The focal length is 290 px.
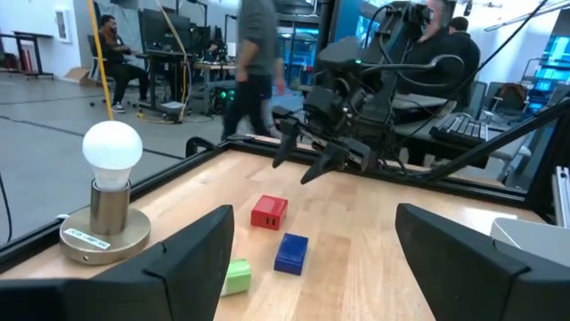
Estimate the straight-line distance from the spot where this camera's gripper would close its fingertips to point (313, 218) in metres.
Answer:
0.389

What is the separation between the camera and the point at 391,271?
382 mm

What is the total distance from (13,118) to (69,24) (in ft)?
8.420

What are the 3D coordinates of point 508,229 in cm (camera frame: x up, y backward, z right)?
(-8.8, -38.1, 29.6)

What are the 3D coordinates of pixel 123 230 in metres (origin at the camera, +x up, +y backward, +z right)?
(-0.084, -0.360, -0.206)

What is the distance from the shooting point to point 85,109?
436.7cm

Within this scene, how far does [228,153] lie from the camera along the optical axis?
0.746 meters

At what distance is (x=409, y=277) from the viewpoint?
1.228 feet

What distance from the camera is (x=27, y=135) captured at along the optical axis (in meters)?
3.088

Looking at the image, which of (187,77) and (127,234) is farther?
(187,77)

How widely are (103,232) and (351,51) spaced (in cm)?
42.1

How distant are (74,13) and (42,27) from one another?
1.960ft

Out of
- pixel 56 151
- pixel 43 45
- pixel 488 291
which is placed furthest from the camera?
pixel 43 45

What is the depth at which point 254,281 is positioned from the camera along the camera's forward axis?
1.109 ft

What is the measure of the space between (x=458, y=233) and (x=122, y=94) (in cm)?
523.4

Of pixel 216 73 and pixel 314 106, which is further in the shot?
pixel 216 73

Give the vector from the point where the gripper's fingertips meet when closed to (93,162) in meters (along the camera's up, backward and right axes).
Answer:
(0.020, -0.197, -0.218)

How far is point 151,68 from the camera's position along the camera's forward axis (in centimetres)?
423.8

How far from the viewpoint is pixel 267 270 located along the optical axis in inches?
14.05

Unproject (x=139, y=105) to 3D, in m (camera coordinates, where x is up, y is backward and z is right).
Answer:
(0.925, -4.583, -2.364)

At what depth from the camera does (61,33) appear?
520.4 centimetres

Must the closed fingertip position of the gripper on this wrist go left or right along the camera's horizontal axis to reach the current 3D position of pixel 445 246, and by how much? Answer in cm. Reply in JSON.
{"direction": "right", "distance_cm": 3.3}

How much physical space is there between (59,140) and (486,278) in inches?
155.75

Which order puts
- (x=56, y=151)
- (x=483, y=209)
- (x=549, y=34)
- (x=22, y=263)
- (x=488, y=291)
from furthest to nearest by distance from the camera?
(x=549, y=34) > (x=56, y=151) > (x=483, y=209) > (x=22, y=263) > (x=488, y=291)

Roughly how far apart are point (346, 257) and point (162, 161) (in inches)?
115.24

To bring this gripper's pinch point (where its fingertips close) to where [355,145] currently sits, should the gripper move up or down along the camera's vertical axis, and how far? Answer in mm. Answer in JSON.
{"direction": "up", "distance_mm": 46}

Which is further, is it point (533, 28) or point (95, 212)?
point (533, 28)
